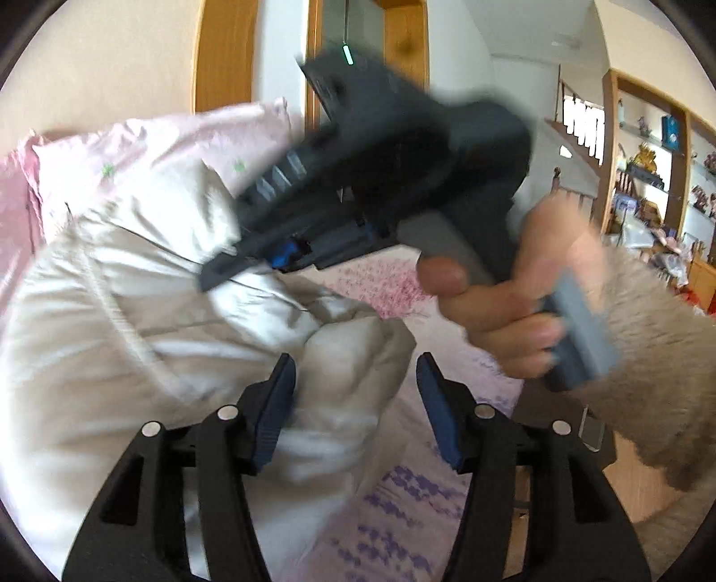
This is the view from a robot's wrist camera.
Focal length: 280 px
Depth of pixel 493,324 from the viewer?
0.105 meters
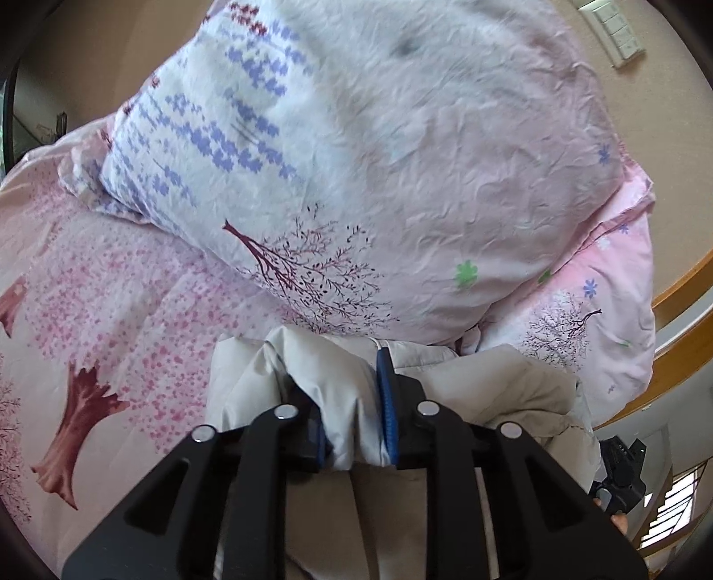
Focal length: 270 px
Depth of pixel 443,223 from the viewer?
0.181 meters
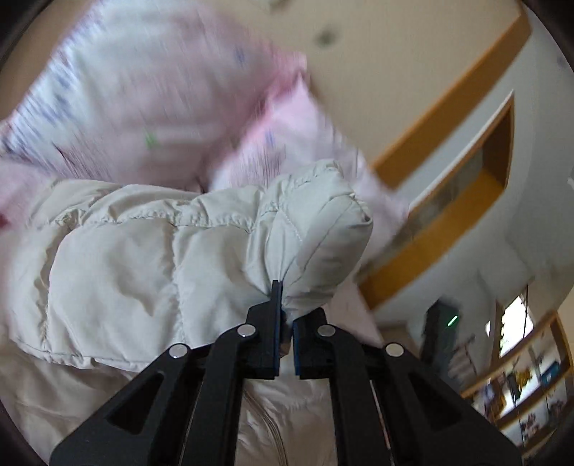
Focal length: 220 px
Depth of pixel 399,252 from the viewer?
1.797 meters
